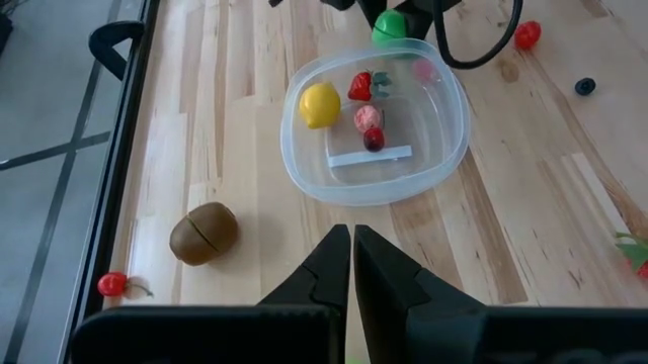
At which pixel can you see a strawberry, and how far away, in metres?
[361,86], 0.344 metres

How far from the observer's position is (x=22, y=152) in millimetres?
1926

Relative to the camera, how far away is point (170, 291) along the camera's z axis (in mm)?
331

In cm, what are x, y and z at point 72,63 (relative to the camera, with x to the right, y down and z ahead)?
(-170.6, -81.7, 217.4)

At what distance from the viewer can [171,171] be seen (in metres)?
0.394

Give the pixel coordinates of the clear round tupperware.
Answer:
(375,127)

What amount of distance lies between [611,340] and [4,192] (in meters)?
2.560

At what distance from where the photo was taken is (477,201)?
0.290 metres

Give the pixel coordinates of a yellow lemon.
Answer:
(319, 106)

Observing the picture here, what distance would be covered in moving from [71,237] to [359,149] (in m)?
1.815

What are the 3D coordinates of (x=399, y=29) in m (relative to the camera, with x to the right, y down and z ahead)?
(0.075, -0.161, 0.339)

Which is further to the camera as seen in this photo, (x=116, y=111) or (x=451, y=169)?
(x=116, y=111)

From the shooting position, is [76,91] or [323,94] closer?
[323,94]

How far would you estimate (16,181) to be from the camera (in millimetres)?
1833

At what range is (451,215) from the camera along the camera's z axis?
29.1cm

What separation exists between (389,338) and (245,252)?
0.916ft

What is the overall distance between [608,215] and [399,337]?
287 millimetres

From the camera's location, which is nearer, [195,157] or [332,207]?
[332,207]

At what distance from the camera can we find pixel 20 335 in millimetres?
1427

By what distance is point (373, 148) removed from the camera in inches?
12.85
